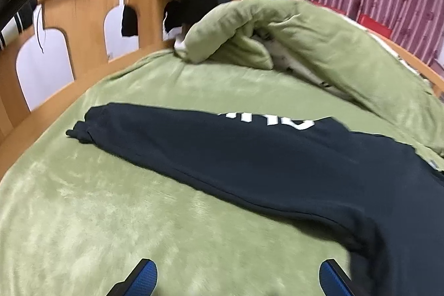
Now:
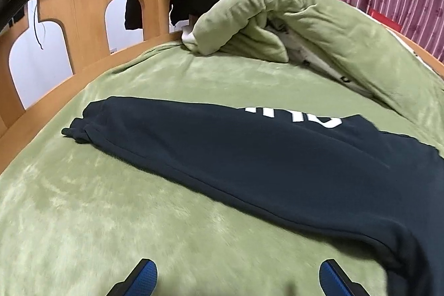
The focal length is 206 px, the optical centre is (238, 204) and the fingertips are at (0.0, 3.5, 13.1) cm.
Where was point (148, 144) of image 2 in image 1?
[144, 145]
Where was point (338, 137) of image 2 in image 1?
[311, 138]
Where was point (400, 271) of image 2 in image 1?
[362, 252]
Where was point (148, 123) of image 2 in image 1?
[145, 127]
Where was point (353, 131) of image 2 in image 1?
[325, 132]
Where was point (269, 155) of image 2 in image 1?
[245, 154]
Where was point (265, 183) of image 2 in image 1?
[239, 176]
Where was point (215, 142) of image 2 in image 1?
[200, 143]
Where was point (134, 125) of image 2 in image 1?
[132, 129]
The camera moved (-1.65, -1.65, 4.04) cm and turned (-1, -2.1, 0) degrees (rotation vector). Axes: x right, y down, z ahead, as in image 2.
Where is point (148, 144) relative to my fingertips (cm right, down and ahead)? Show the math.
Match in image 1: (144, 145)
Lens distortion: too large to triangulate
Depth: about 21.1 cm
Right of the camera: about -10.4 cm
Down from the camera: about -6.8 cm
From the fingertips = (right, down, depth) - fingertips = (-10.4, -6.8, 21.1) - (0.0, 3.5, 13.1) = (-10.4, -10.3, 8.0) cm
Would closing now pinch that exact spot? no
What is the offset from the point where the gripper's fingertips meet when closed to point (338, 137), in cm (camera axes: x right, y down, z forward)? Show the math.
Match in image 1: (311, 138)
Lens distortion: too large to triangulate
Depth: about 24.2 cm
Right of the camera: about 13.4 cm
Down from the camera: about -9.0 cm
From the fingertips = (right, down, depth) - fingertips = (13.4, -9.0, 24.2) - (0.0, 3.5, 13.1) = (13.4, -12.5, 11.1) cm
Would closing now pinch that exact spot? no
